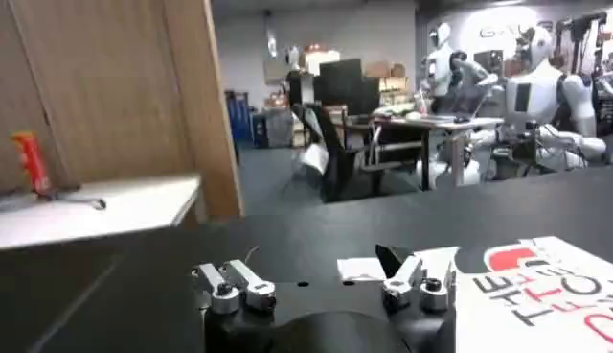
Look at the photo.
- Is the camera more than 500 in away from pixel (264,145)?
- No.
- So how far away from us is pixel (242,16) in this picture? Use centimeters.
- 623 cm.
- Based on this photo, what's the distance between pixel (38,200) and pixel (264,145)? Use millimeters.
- 5647 mm.
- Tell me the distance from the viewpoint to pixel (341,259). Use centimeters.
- 47 cm.
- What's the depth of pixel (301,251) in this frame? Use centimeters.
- 50 cm.
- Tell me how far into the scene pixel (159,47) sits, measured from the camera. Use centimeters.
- 131 cm.
